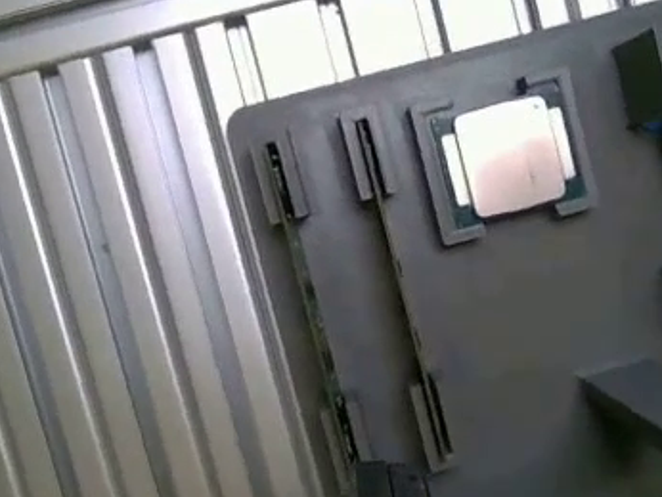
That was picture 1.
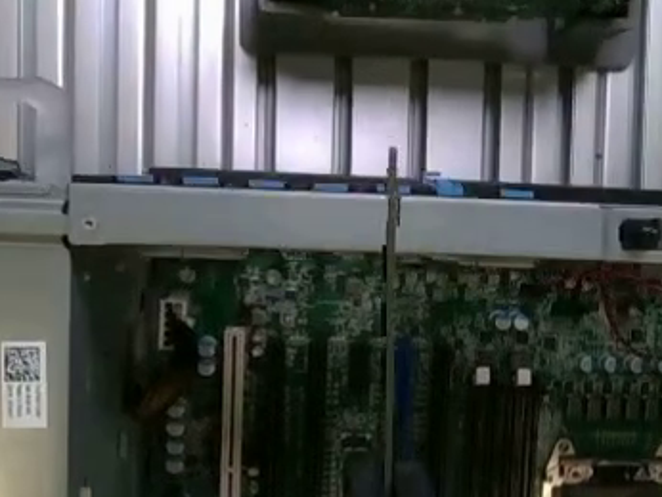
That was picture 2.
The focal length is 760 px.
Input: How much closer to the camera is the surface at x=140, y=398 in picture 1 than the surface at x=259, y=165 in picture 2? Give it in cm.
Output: 6.7 centimetres.
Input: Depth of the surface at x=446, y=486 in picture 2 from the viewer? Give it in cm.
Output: Around 37.6 centimetres.
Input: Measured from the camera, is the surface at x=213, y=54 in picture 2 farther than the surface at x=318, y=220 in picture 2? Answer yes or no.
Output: Yes.
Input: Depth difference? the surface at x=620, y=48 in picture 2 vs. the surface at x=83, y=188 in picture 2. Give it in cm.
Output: Around 18.8 centimetres.
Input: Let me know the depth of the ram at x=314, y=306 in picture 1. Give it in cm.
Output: Around 31.1 centimetres.
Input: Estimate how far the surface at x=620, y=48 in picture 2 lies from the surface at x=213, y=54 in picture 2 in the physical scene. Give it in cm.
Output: Around 21.4 centimetres.
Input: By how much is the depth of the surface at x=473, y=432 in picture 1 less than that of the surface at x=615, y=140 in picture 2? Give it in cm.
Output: 9.1 centimetres.
